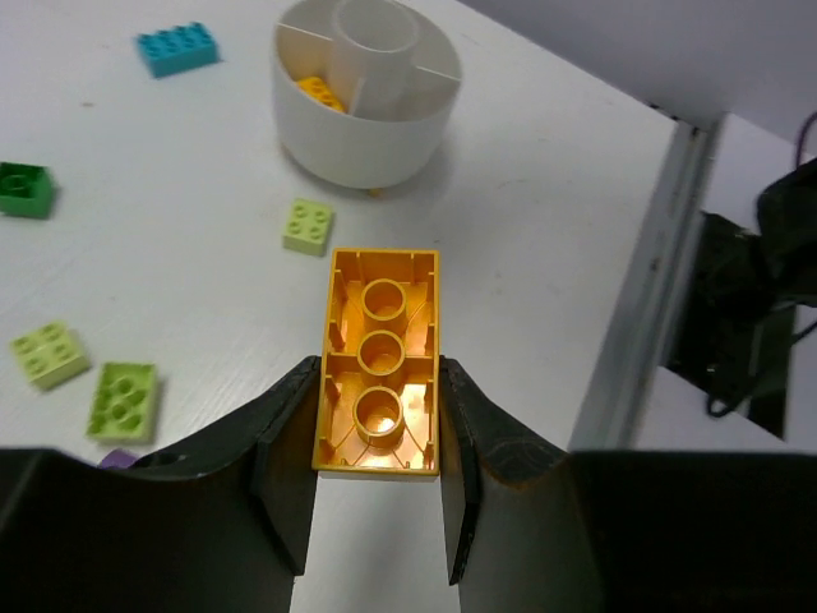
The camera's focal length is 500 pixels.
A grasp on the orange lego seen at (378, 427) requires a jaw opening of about 3 cm.
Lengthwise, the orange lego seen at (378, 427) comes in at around 6 cm.
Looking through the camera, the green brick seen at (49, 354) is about 31 cm away.
